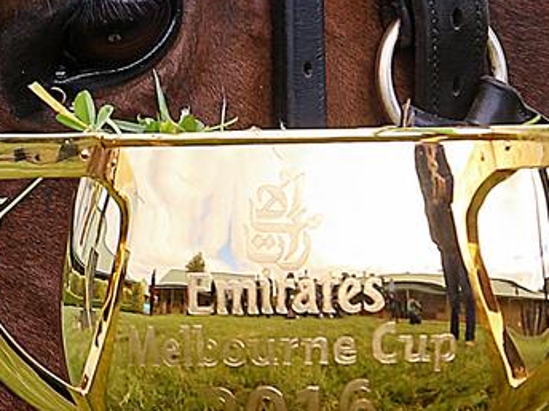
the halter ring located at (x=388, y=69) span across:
0.045 m
